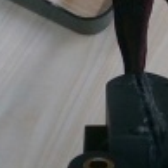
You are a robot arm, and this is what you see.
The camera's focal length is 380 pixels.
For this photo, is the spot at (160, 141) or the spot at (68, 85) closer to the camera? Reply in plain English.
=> Should be the spot at (160, 141).
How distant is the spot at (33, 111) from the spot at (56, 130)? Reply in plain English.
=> 2.0cm
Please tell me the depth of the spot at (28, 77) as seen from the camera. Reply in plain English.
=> I'd estimate 25.8cm.
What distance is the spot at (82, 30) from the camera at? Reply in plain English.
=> Around 25.7cm.
